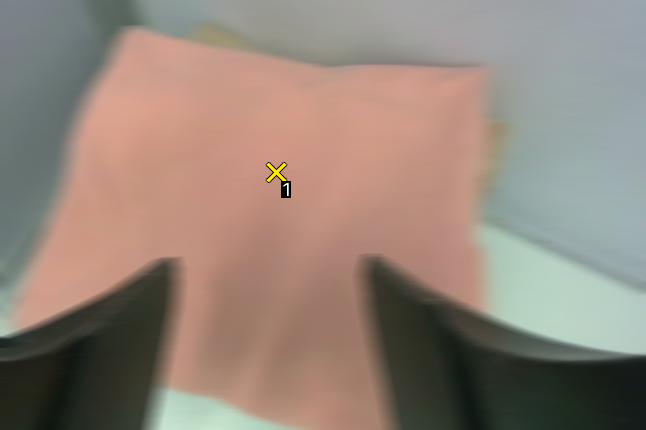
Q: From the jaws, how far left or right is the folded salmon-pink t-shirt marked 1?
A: My estimate is 0.002 m to the right.
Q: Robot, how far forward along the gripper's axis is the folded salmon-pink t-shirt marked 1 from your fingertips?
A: Looks like 0.107 m.
